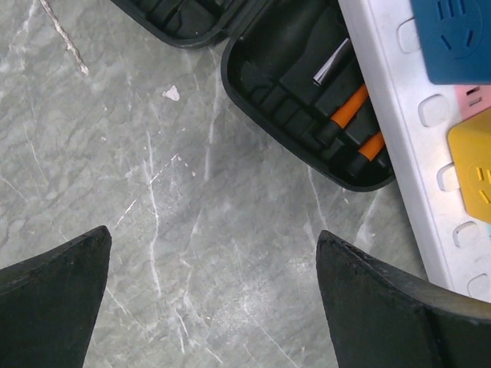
Suppose you drive the end effector forward by 0.05 m. Would you still come up short of the white power strip located at (464, 248)?
[A] No
[B] Yes
[A]
How far do the fingertips need to slide left or right to match up with the white power strip located at (464, 248)?
[A] 0.154 m right
[B] 0.154 m left
[A]
